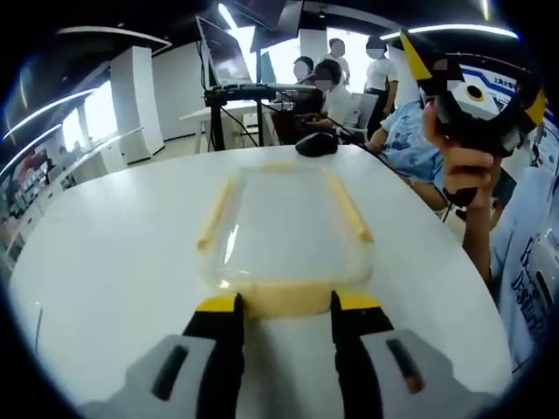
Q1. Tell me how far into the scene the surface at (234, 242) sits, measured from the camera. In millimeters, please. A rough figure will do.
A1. 166 mm

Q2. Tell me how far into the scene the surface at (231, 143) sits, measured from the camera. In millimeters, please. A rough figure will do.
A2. 2224 mm

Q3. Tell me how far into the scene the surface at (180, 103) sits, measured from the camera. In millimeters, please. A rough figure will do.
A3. 3114 mm

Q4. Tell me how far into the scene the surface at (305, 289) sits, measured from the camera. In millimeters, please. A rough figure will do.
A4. 125 mm

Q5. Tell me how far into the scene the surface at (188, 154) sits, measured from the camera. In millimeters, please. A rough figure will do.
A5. 2622 mm

